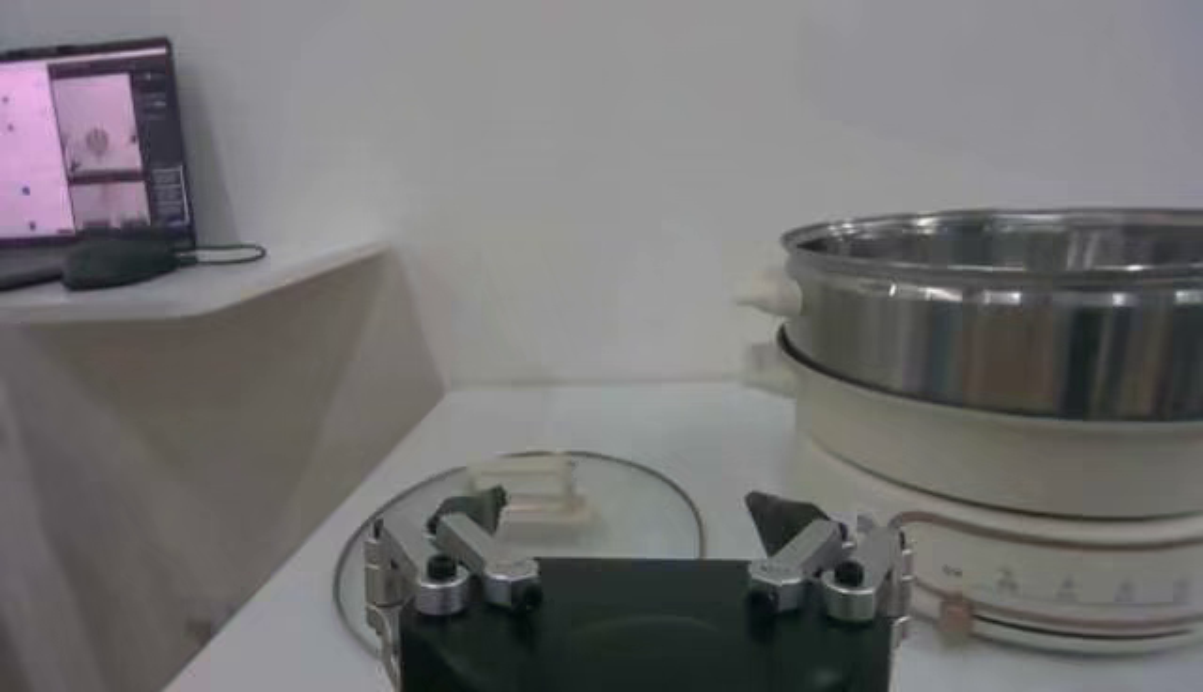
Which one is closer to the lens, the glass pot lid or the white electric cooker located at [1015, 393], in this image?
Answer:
The white electric cooker.
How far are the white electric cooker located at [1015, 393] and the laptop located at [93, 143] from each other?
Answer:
102.9cm.
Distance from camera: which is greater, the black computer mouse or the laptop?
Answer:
The laptop.
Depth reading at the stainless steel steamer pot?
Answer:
28.2cm.
